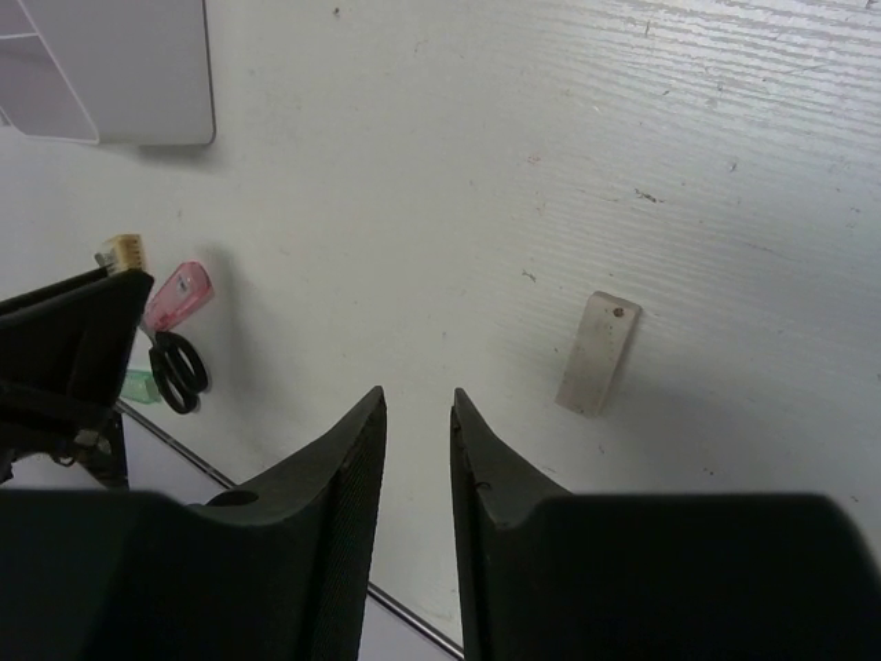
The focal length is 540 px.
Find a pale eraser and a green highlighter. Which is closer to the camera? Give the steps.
Pale eraser: at (610, 317), depth ≈ 22.3 cm
Green highlighter: at (139, 386), depth ≈ 45.4 cm
Compare the depths: 22.3 < 45.4
Closer to the camera: pale eraser
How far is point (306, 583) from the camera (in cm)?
6.5
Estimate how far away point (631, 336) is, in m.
0.231
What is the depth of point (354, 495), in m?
0.101
